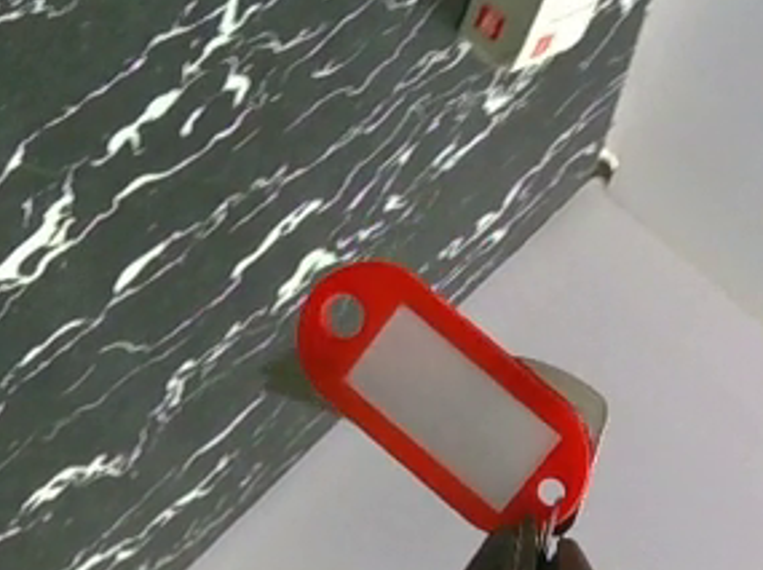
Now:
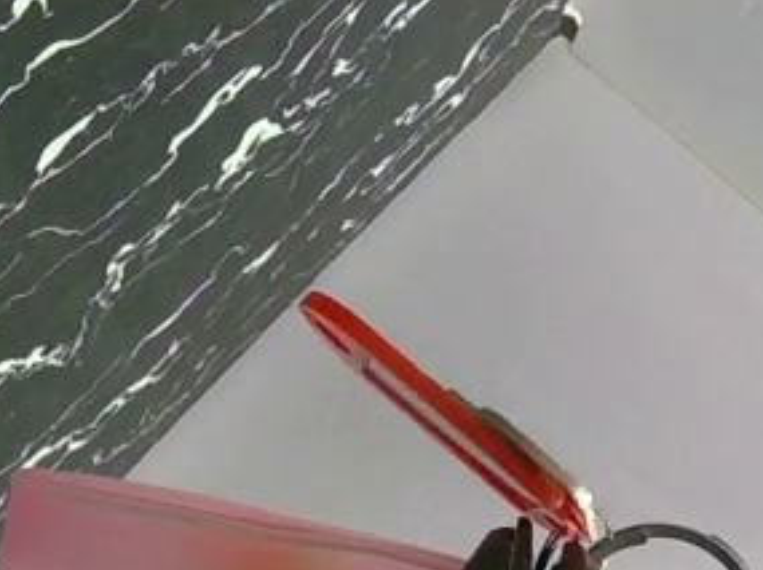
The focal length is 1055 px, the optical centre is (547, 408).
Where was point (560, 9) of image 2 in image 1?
[597, 153]
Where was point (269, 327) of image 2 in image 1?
[312, 447]
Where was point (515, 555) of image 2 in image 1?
on the gripper
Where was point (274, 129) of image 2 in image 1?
[328, 259]
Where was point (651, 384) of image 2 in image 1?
[683, 509]
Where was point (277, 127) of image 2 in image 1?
[331, 256]
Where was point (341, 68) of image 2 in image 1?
[392, 203]
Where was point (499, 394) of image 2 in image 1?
hidden
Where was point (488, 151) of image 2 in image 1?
[526, 283]
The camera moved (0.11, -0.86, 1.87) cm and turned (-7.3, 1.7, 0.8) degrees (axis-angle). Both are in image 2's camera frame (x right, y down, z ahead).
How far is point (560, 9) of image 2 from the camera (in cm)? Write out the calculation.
Same point in image 1: (597, 153)
Lens distortion: small
Corrected for the turn = (597, 153) rotated by (7.3, -1.7, -0.8) degrees = (562, 5)
Parallax in y = 5 − 9 = -4 px, too small to triangulate
Depth ≈ 75.2 cm
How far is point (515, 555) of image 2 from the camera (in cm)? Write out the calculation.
Same point in image 1: it moves with the camera, so can't triangulate
Depth ≈ 12.7 cm
